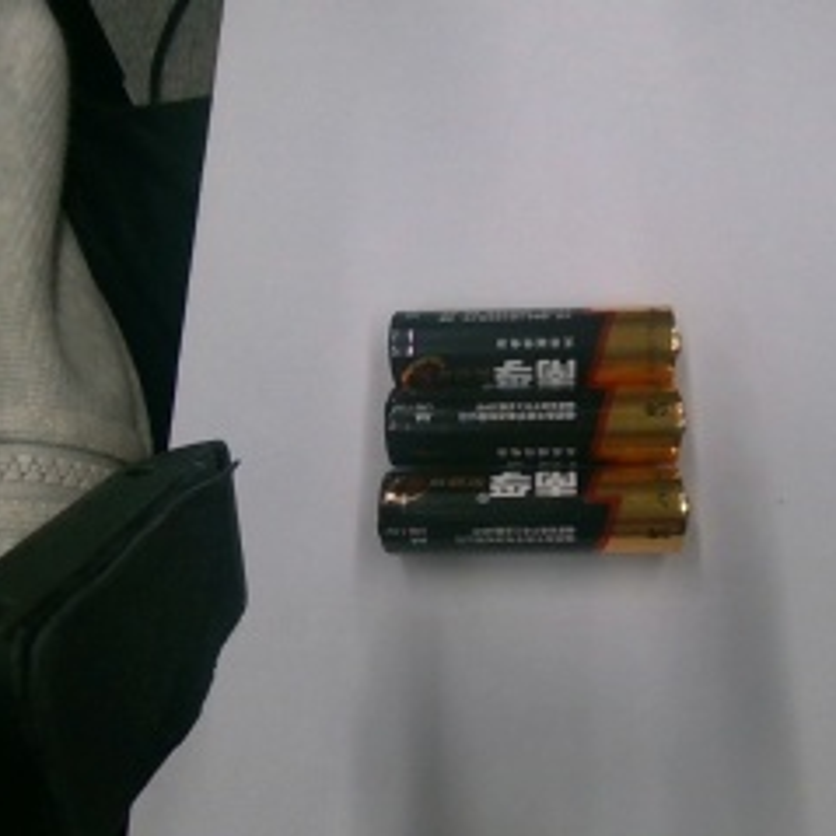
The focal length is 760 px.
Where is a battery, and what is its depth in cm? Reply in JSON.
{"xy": [473, 348], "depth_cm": 12.8}
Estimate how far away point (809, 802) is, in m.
0.119
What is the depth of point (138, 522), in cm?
7.1
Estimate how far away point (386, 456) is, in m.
0.137
